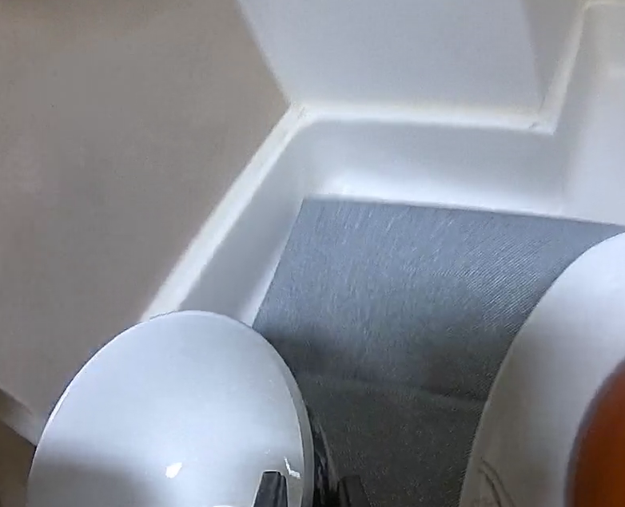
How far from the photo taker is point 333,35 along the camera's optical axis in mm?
289

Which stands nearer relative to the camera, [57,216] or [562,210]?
[57,216]

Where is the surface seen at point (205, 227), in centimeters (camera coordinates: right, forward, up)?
(-5.4, 30.1, 1.4)

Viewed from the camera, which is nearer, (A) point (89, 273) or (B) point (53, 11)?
(B) point (53, 11)

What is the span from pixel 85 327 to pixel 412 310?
0.15 metres

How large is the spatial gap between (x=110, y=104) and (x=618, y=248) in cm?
22.5

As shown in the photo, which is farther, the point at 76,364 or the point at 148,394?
the point at 76,364

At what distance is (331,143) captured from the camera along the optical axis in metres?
0.34

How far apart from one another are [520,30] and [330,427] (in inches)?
7.79

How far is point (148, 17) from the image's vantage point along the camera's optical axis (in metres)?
0.25

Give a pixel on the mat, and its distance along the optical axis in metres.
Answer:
(384,306), 0.284 metres

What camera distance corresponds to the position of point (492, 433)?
0.664ft

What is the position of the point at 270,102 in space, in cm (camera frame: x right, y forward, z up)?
(-2.3, 32.8, 8.6)

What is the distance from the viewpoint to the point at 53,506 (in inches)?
6.89

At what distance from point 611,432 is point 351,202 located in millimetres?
187

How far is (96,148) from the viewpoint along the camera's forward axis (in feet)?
0.79

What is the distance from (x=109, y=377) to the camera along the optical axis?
7.43 inches

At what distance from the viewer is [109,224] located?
254 mm
